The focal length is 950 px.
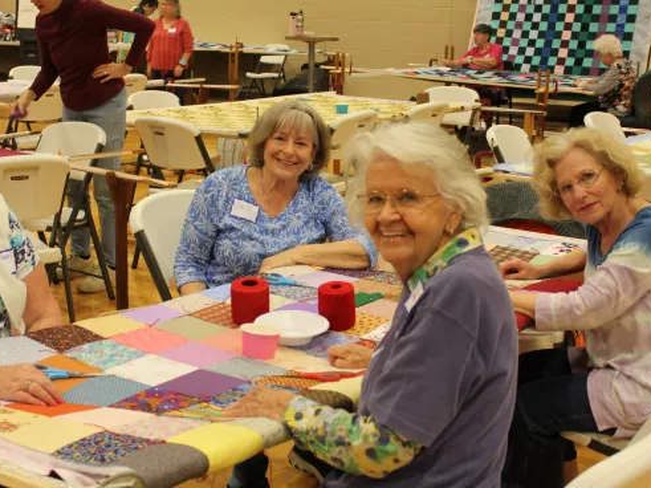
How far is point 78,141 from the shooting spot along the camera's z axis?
4.81 meters

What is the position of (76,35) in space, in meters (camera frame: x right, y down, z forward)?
(-1.31, -1.10, 4.96)

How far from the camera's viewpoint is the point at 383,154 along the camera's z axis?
1.67 m

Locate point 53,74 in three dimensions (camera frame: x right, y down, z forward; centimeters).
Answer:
(-150, -93, 519)

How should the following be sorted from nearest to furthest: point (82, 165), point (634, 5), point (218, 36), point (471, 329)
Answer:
point (471, 329) → point (82, 165) → point (634, 5) → point (218, 36)

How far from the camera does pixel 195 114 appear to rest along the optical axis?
581cm

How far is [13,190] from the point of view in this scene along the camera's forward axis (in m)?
3.73

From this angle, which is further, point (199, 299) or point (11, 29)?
point (11, 29)

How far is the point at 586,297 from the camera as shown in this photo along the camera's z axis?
2.30m

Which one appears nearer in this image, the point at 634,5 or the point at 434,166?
the point at 434,166

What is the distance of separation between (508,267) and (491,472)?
127cm

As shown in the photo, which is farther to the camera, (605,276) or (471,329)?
(605,276)

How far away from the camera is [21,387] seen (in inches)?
68.0

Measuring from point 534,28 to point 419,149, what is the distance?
10006mm

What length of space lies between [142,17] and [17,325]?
330 centimetres

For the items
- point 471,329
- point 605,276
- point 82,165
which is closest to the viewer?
point 471,329

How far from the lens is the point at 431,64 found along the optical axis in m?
11.5

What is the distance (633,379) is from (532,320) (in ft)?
0.91

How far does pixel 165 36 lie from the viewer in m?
10.5

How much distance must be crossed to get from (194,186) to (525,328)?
2.66m

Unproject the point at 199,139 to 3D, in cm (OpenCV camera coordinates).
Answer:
(-67, -55, 502)

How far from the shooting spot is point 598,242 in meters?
2.53

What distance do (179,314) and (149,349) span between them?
0.87 feet
